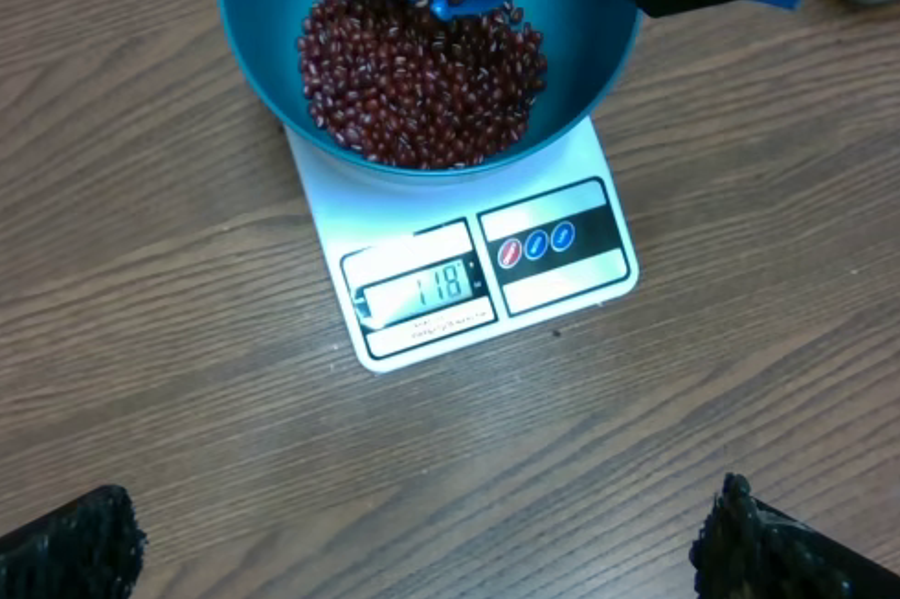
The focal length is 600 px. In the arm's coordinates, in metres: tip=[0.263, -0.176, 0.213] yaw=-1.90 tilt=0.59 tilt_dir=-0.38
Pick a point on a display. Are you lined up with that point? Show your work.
Display: at (432, 289)
Spot straight below the gripper: (416, 431)
Offset right in the picture ≈ 0.008 m
Offset up in the picture ≈ 0.072 m
Picture right, in the arm's axes = (cos(yaw), sin(yaw)) = (cos(-1.90), sin(-1.90)) = (-0.323, -0.946)
Picture up, in the arm's axes = (-sin(yaw), cos(yaw)) = (0.946, -0.323)
Move = offset right × picture right + offset up × picture up = 0.008 × (-0.323, -0.946) + 0.072 × (0.946, -0.323) = (0.066, -0.031) m
Goal = tip + move = (0.263, -0.176) + (0.066, -0.031) = (0.329, -0.207) m
Length of the move = √(0.066² + (-0.031)²) = 0.073 m
Lined up (within 0.02 m)? 0.073 ≥ 0.02, so no
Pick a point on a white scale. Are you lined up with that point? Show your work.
White scale: at (469, 256)
Spot straight below the gripper: (416, 431)
Offset right in the picture ≈ 0.027 m
Offset up in the picture ≈ 0.088 m
Picture right, in the arm's axes = (cos(yaw), sin(yaw)) = (cos(-1.90), sin(-1.90)) = (-0.323, -0.946)
Picture up, in the arm's axes = (-sin(yaw), cos(yaw)) = (0.946, -0.323)
Move = offset right × picture right + offset up × picture up = 0.027 × (-0.323, -0.946) + 0.088 × (0.946, -0.323) = (0.075, -0.054) m
Goal = tip + move = (0.263, -0.176) + (0.075, -0.054) = (0.338, -0.230) m
Length of the move = √(0.075² + (-0.054)²) = 0.092 m
Lined up (within 0.02 m)? 0.092 ≥ 0.02, so no
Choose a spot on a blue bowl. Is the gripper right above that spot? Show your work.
Blue bowl: at (579, 8)
Spot straight below the gripper: (416, 431)
Offset right in the picture ≈ 0.075 m
Offset up in the picture ≈ 0.199 m
Picture right, in the arm's axes = (cos(yaw), sin(yaw)) = (cos(-1.90), sin(-1.90)) = (-0.323, -0.946)
Picture up, in the arm's axes = (-sin(yaw), cos(yaw)) = (0.946, -0.323)
Move = offset right × picture right + offset up × picture up = 0.075 × (-0.323, -0.946) + 0.199 × (0.946, -0.323) = (0.164, -0.135) m
Goal = tip + move = (0.263, -0.176) + (0.164, -0.135) = (0.427, -0.311) m
Length of the move = √(0.164² + (-0.135)²) = 0.212 m
Lined up (within 0.02 m)? 0.212 ≥ 0.02, so no
